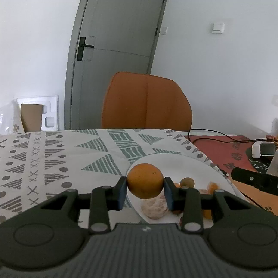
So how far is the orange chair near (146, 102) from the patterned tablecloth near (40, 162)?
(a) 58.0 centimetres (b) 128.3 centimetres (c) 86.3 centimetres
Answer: a
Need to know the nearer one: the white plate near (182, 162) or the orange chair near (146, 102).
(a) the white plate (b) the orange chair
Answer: a
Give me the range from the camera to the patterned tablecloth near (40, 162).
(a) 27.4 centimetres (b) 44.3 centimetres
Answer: a
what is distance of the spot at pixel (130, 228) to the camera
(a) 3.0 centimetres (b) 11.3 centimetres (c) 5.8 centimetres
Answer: c
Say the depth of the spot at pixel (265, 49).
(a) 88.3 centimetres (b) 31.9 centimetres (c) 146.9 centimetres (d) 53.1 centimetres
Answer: d
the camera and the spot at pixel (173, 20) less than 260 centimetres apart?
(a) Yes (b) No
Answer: a
